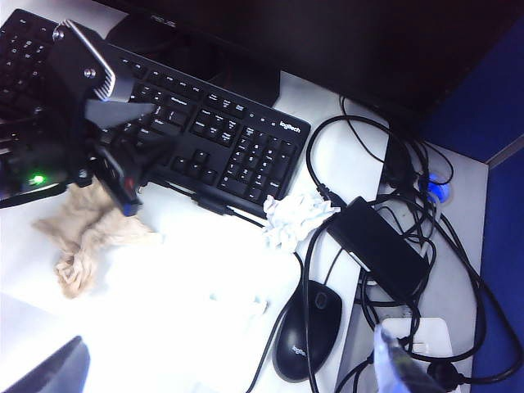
The black mouse is at a depth of 39 cm.
The lateral offset of the black mouse from the gripper fingertips is 3 cm to the right.
